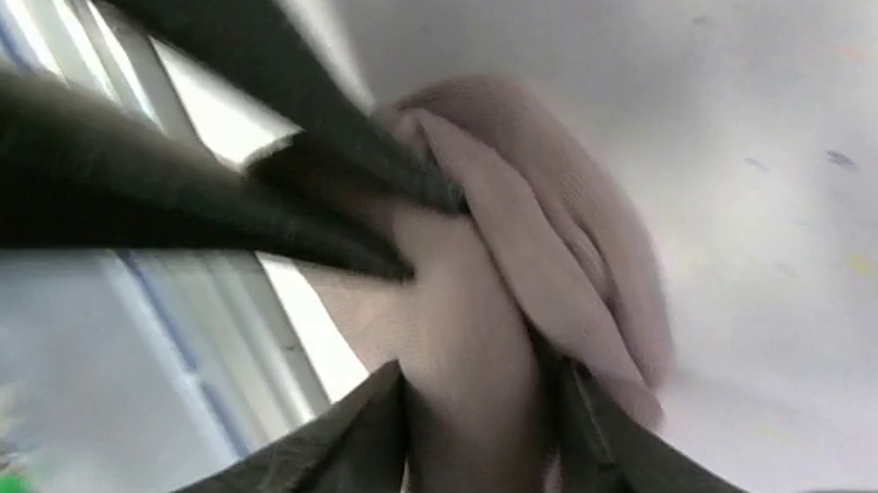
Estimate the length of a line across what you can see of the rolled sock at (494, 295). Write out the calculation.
Real size ≈ 6.5 cm
Endpoints: (361, 360), (643, 224)
Apparent size = √((643 - 361)² + (360 - 224)²) = 313 px
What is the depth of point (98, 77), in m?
0.216
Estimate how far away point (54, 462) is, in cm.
52.1
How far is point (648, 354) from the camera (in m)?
0.140
